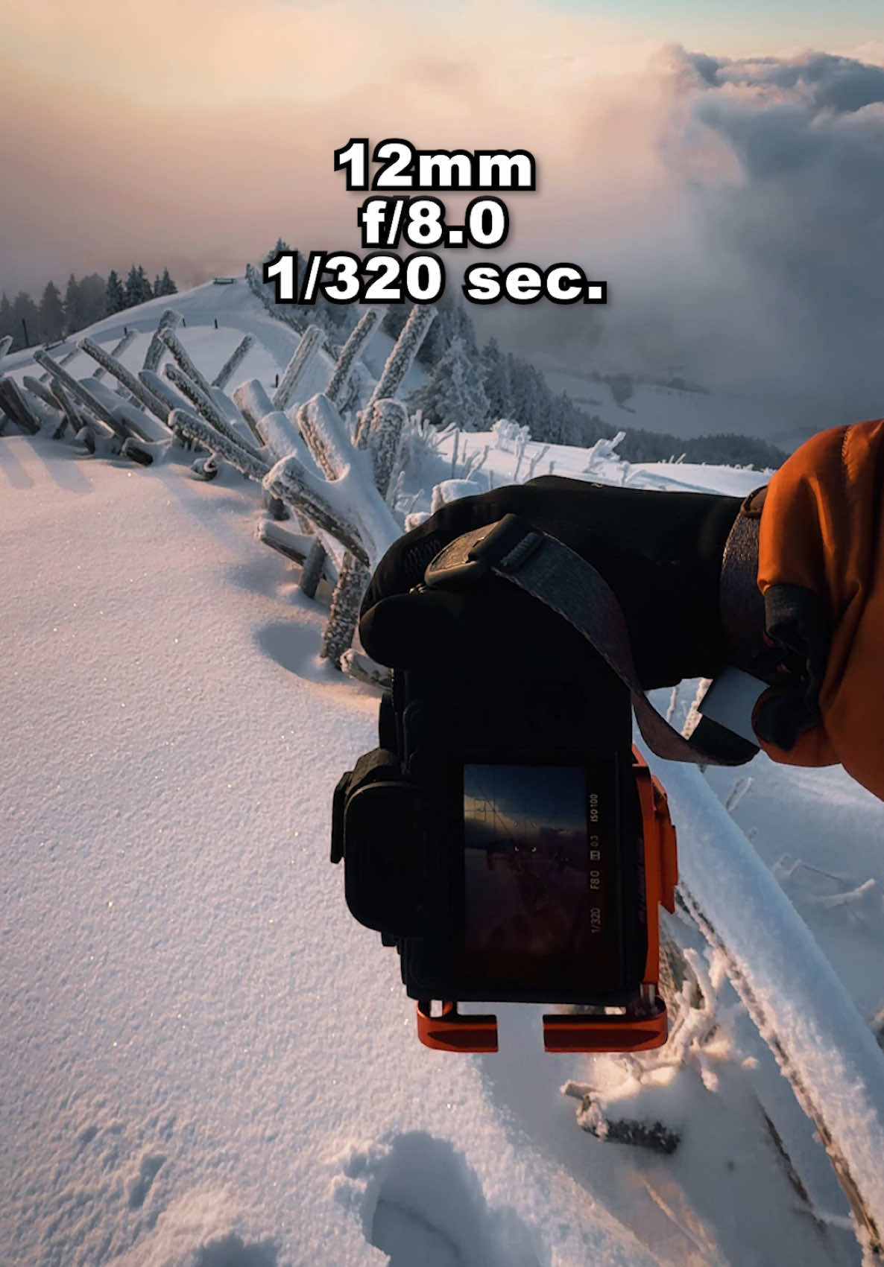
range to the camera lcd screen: 30.0 cm
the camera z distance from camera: 29.9 cm
